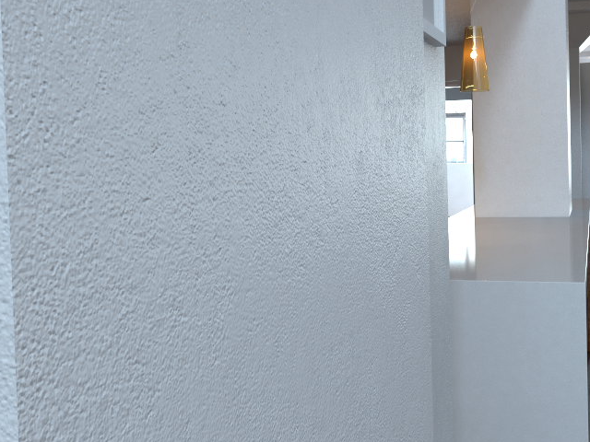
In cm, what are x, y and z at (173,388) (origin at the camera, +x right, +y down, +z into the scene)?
(-5, 6, 33)

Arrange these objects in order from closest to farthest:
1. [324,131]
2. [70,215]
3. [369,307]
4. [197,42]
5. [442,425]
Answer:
[70,215], [197,42], [324,131], [369,307], [442,425]

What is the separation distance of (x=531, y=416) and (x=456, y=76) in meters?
6.90

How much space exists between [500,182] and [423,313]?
4.65 m

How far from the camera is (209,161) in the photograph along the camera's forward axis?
1.16ft

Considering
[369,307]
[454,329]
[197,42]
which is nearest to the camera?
[197,42]

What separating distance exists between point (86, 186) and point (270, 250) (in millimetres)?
159

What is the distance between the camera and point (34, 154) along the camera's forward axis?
0.81 feet

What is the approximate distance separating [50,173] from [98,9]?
61 mm

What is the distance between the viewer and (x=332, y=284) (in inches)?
20.2

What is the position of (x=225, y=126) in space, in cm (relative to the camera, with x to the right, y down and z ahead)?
(-3, -4, 37)

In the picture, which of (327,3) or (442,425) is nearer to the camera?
(327,3)

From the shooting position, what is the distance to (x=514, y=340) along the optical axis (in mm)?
2722

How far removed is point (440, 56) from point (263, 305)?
3.61ft

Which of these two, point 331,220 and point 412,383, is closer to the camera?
point 331,220

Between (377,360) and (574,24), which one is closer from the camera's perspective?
(377,360)

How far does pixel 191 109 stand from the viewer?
0.34 m

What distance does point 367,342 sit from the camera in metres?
0.59

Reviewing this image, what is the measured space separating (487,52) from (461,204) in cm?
1100

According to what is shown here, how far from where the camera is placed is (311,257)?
48cm

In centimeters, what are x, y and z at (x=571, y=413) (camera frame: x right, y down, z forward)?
(91, 64, 268)

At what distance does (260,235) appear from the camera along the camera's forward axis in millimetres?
406

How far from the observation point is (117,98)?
286mm
